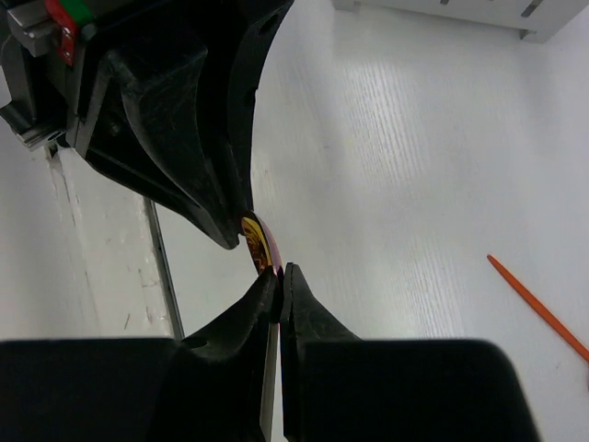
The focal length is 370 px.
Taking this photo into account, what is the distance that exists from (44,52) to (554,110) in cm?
36.6

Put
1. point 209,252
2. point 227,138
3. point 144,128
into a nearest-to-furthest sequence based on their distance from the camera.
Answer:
point 144,128
point 227,138
point 209,252

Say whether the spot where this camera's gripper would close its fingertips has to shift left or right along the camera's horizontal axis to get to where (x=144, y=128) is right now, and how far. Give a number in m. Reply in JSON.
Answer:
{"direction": "left", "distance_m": 0.037}

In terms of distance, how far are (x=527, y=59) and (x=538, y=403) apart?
12.11 inches

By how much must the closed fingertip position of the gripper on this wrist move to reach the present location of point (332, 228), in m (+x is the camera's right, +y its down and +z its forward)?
(0.040, -0.014, 0.205)

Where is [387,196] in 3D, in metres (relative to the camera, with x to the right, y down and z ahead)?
(0.086, -0.025, 0.343)

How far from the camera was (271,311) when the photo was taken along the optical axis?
92 millimetres

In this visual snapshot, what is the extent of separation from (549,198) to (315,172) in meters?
0.21

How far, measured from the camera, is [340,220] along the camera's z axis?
353 millimetres

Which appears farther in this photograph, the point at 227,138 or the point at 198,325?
the point at 198,325

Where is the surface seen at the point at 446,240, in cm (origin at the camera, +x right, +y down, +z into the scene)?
(13.9, 1.6, 33.5)

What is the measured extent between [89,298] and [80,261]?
0.145ft

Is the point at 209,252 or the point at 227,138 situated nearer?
the point at 227,138

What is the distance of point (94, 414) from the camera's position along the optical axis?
2.9cm

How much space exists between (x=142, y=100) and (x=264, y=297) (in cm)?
6.0

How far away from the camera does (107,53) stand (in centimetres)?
8.6

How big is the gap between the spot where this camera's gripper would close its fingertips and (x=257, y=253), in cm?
2.0

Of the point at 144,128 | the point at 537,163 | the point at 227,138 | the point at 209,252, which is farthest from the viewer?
the point at 209,252

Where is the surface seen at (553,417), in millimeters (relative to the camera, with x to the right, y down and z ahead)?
(233, 175, 325)

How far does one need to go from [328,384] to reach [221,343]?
0.04 m

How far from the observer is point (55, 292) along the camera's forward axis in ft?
1.38

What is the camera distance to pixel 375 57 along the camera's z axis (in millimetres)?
338

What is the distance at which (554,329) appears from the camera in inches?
12.55

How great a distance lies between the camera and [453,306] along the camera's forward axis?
0.34 m

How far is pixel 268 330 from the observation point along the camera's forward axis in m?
0.08

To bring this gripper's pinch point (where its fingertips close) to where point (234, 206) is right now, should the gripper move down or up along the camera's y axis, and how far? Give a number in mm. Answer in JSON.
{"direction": "up", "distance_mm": 27}

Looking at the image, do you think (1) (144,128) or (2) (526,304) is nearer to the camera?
(1) (144,128)
